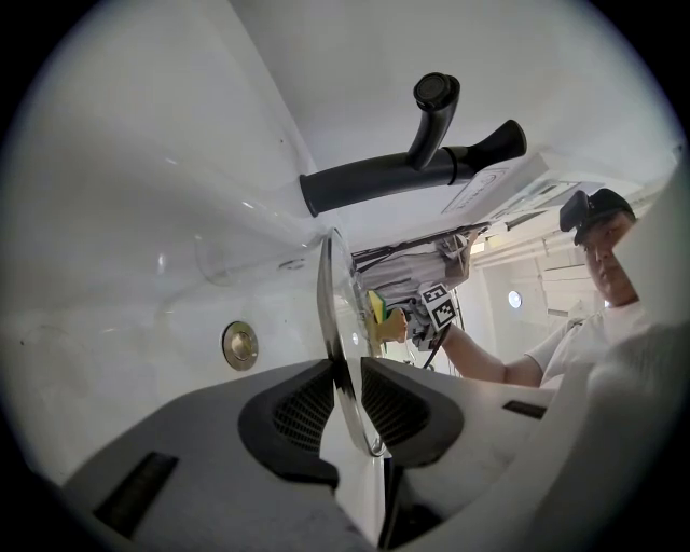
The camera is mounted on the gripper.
i need the depth for the point at [277, 307]
Measure in cm. No need to be exact. Reply in plain English.
Depth: 24 centimetres.
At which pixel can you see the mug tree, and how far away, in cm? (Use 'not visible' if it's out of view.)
not visible
